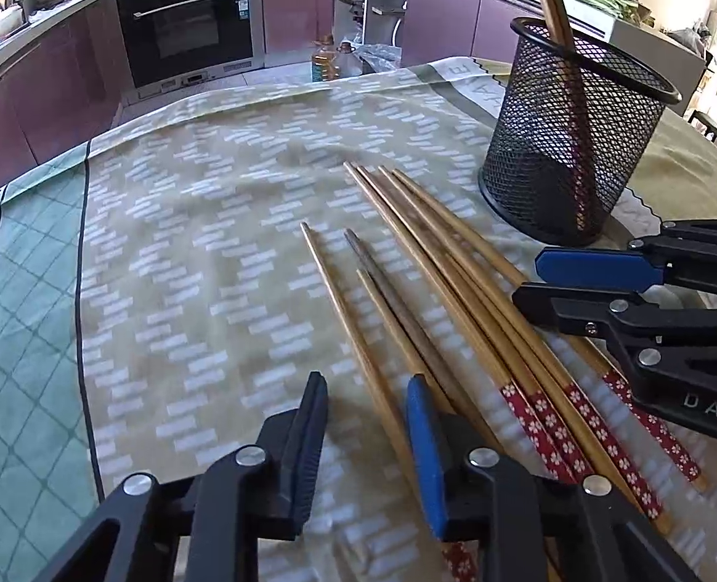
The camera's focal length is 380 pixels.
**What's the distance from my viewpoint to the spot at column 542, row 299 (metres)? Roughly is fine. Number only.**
0.14

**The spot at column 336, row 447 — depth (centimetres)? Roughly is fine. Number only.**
12

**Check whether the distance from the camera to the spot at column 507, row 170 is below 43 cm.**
Yep.

